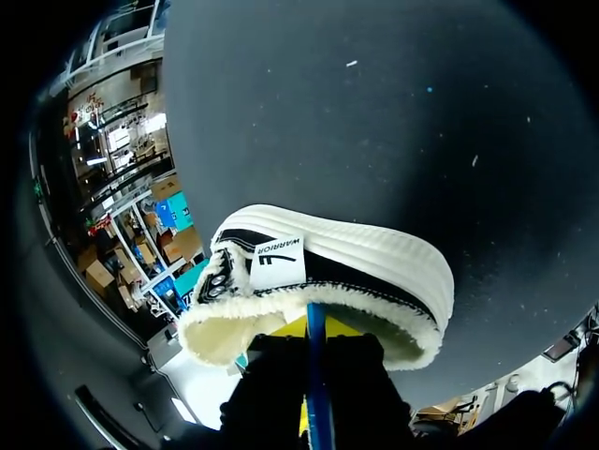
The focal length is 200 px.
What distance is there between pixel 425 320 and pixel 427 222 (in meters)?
0.051

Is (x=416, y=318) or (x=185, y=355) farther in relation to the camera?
(x=185, y=355)

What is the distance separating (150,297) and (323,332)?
365.6 cm

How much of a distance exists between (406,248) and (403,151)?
49 mm

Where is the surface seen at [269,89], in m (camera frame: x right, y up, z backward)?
(-0.032, 0.109, -0.110)

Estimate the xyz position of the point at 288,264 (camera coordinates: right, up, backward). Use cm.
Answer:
(-1.4, -1.5, -11.2)

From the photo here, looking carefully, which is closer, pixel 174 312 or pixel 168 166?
pixel 168 166

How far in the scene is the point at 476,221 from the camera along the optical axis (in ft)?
0.237

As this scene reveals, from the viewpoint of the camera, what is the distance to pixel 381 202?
0.350 ft

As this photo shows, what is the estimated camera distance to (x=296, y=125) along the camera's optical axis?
0.379 ft

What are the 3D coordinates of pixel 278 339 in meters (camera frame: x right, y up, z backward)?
(-0.015, -0.042, -0.075)

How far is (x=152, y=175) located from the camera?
6.114ft

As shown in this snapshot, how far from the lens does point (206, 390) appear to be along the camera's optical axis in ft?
7.726

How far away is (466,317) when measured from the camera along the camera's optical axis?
98 millimetres

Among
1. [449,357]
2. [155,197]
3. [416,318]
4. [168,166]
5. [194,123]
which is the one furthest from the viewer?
[168,166]

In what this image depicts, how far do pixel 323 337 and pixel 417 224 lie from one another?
7.8 centimetres

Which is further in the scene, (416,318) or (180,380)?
(180,380)

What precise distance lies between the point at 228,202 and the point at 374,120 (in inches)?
8.65

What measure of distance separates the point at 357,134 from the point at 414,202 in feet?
0.157

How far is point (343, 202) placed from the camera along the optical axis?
0.409 feet

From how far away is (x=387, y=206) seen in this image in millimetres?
105

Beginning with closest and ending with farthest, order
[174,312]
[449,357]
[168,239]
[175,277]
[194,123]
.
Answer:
[449,357] → [194,123] → [168,239] → [175,277] → [174,312]

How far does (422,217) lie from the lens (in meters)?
0.094
